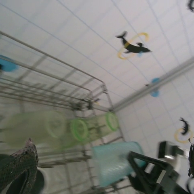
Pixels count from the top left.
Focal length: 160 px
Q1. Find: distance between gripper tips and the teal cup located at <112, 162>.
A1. From the fingertips, the distance to the teal cup located at <112, 162> comes to 23.1 cm.

